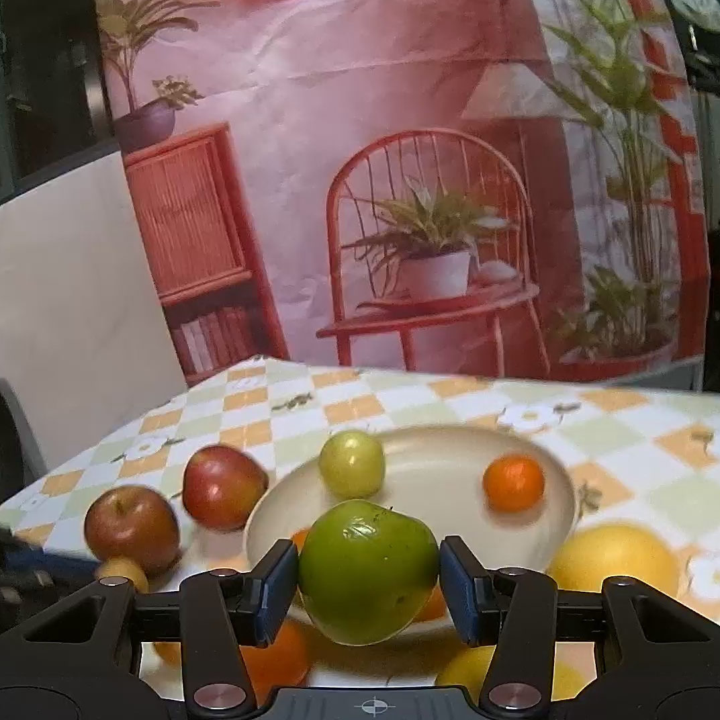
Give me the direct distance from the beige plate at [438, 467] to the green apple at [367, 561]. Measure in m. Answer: Around 0.232 meters.
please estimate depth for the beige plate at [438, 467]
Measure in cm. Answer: Around 35.8 centimeters.
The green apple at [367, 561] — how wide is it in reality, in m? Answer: Around 0.039 meters.
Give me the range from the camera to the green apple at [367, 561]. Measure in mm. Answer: Around 132 millimeters.
